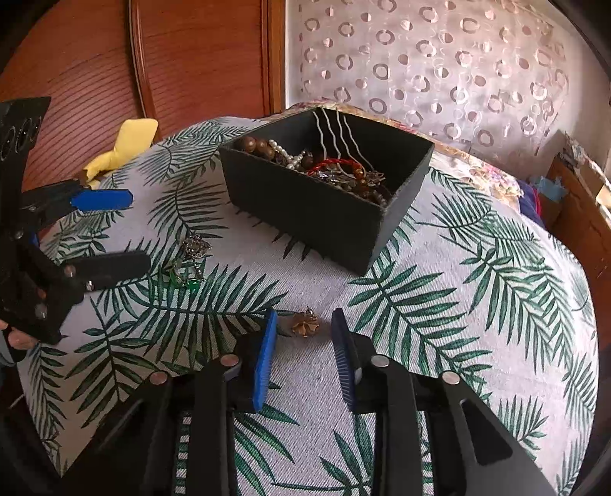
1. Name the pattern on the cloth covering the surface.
Green palm or fern leaves
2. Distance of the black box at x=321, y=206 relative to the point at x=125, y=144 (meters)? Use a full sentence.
The vector from the point at x=125, y=144 to the black box at x=321, y=206 has a length of 0.598 m.
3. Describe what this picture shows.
Black gripper jaws are on either side of a small ornate piece on a cloth-covered surface, with an open dark box of jewelry and beads behind it and another gripper at the left.
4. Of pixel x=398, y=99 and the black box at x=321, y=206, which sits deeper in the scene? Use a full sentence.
In terms of distance to the camera, between pixel x=398, y=99 and the black box at x=321, y=206 the larger belongs to pixel x=398, y=99.
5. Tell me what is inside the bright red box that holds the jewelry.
The box holding the beads and jewelry is black, not red.
